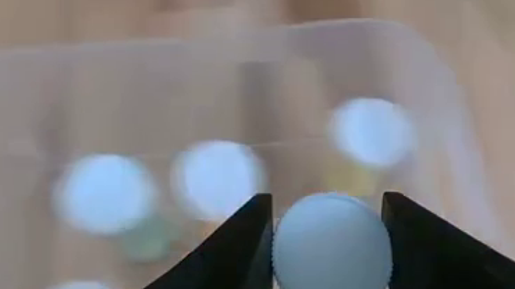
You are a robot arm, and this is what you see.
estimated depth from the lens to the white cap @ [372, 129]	16.2 centimeters
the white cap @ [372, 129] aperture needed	3.0 centimeters
